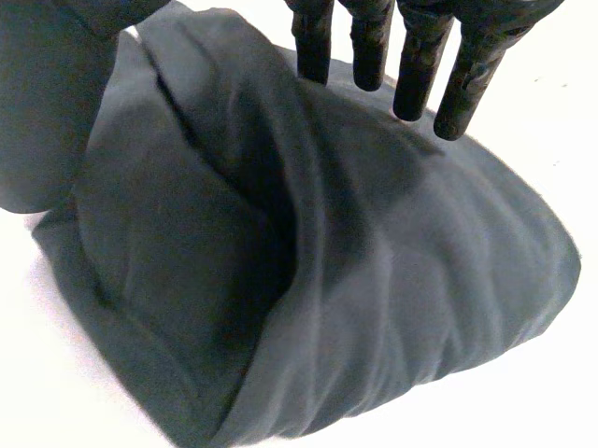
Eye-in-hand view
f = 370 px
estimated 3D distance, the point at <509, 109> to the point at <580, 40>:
122 mm
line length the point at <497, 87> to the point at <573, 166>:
170 mm
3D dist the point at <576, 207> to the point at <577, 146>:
95 mm
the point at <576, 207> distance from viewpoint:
572 mm
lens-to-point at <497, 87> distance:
596 mm
